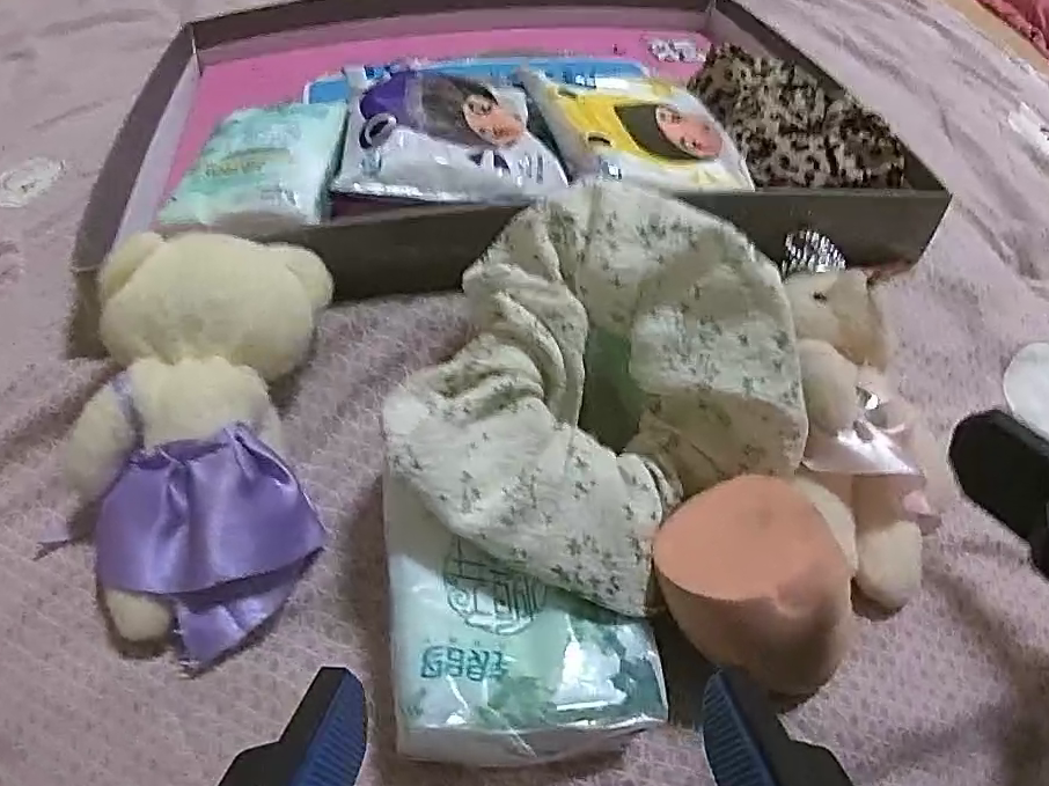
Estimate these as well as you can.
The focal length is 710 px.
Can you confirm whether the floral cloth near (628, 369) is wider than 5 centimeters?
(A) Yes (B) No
(A) Yes

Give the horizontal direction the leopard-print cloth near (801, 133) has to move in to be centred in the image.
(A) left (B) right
(A) left

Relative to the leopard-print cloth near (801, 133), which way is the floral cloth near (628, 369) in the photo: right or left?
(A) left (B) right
(A) left

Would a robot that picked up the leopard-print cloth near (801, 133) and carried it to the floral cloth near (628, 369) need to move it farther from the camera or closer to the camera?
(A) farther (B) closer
(B) closer

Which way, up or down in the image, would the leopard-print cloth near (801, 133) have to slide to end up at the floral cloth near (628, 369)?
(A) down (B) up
(A) down

